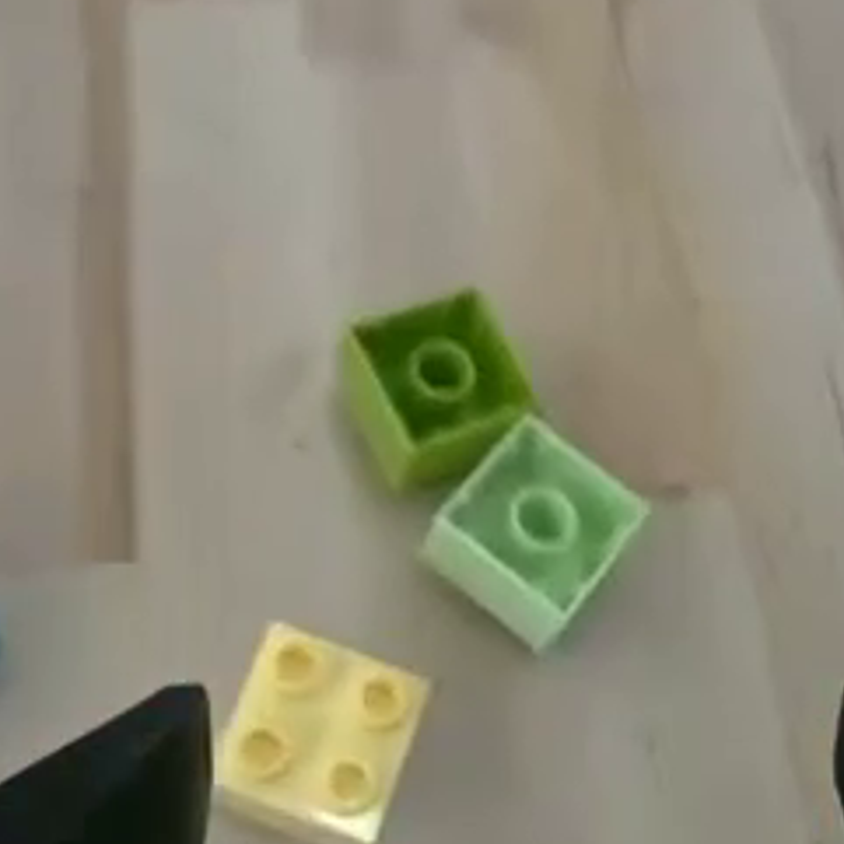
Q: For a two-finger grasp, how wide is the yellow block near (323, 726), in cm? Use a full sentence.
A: The real-world width of the yellow block near (323, 726) is close to 3.1 cm.
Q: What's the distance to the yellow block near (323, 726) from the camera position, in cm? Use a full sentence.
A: The z-distance from the camera to the yellow block near (323, 726) is 20.2 cm.
